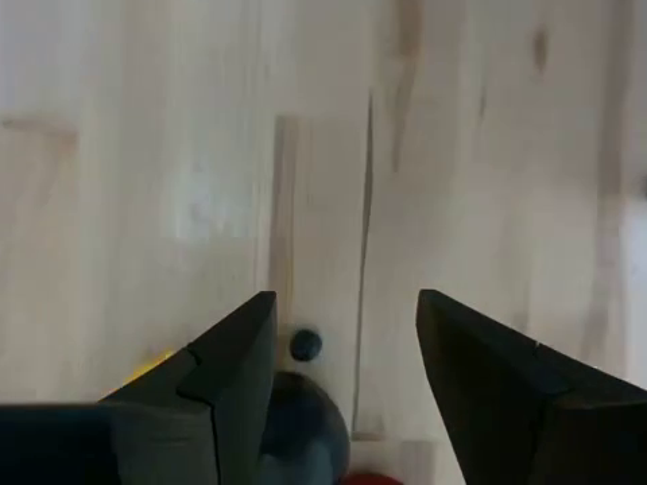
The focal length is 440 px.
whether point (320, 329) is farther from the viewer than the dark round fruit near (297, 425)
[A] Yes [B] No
A
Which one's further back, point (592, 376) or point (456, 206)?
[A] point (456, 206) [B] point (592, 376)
A
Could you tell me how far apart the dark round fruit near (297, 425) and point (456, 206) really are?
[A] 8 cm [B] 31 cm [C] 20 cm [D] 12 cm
D
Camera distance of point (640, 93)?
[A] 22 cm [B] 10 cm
A
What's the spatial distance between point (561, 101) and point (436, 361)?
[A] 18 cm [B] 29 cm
A
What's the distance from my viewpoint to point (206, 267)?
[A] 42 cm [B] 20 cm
B
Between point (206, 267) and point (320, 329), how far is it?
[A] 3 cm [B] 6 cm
B
